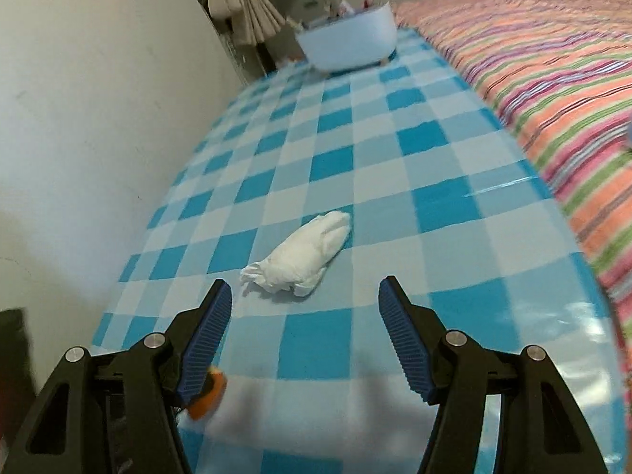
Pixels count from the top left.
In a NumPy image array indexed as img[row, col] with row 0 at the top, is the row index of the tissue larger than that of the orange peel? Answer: no
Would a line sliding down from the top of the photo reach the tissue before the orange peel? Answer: yes
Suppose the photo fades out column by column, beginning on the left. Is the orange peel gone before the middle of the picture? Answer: yes
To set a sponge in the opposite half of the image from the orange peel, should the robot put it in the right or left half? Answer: right
